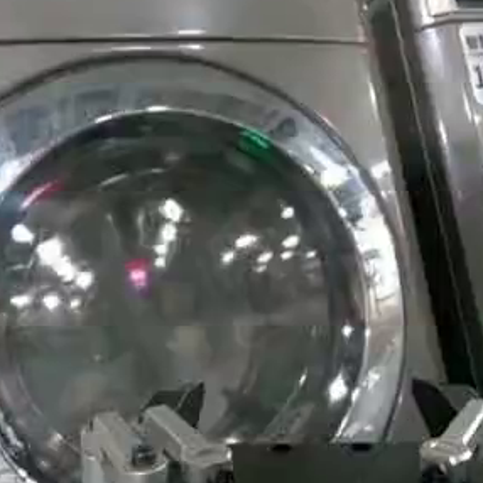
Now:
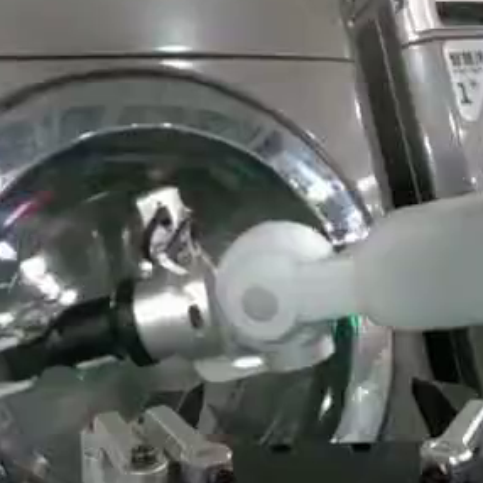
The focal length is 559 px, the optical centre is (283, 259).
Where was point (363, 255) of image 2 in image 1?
moved
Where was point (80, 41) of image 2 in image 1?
[95, 24]
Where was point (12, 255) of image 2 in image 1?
[29, 238]
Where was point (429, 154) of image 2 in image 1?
[444, 140]
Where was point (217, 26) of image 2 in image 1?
[228, 9]
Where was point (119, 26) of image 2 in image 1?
[133, 9]
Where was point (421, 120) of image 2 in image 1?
[436, 105]
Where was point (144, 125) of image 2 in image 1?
[158, 109]
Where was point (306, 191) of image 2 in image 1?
[320, 177]
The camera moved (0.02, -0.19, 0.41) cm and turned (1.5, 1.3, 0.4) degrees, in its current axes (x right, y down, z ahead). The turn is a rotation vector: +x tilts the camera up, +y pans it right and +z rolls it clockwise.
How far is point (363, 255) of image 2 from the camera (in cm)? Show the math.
Match in image 1: it moved, so can't triangulate
Estimated depth ≈ 36.6 cm
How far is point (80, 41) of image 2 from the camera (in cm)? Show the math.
Match in image 1: (95, 24)
Lens distortion: small
Corrected for the turn = (95, 24) rotated by (-1.5, -1.3, -0.4) degrees = (81, 41)
Shift in x = 81 - 80 = 1 px, too small to triangulate
Estimated depth ≈ 60.4 cm
